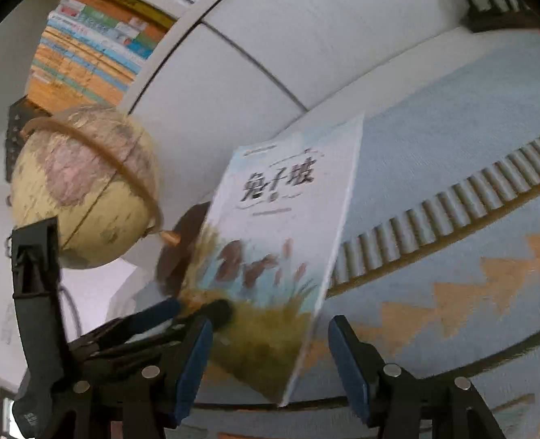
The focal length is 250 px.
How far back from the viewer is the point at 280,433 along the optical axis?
0.319 ft

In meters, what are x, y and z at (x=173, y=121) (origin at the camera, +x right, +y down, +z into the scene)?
(-0.123, -0.131, 0.290)

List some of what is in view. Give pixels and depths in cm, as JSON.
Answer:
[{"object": "patterned cloth", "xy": [468, 166], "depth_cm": 10.3}, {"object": "book", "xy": [277, 239], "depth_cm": 17.6}, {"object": "globe", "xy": [79, 194], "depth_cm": 16.0}]

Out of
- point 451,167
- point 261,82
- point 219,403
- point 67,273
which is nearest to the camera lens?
point 451,167

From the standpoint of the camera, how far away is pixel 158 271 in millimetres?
308

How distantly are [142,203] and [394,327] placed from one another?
0.219m

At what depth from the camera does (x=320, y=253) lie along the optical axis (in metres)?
0.146

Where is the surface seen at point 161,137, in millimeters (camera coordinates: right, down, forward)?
(-145, -116, 304)

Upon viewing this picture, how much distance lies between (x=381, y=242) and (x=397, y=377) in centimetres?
7.5

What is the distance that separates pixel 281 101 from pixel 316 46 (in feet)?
0.267

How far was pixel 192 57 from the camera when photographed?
9.15 inches

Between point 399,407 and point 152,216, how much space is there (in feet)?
0.820

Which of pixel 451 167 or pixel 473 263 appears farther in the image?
pixel 451 167

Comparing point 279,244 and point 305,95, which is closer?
point 279,244

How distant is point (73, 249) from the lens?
0.176 m

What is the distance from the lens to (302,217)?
0.170 metres

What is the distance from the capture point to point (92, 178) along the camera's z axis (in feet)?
0.538

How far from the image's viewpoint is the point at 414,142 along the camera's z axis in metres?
0.140
